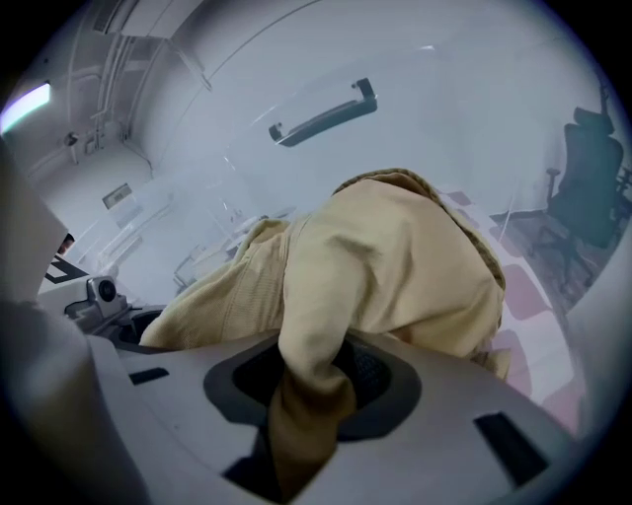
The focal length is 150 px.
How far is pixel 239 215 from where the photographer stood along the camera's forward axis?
609 mm

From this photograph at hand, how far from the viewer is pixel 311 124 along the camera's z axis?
0.197 m

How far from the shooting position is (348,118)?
18.2 centimetres

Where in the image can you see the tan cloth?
[395, 266]
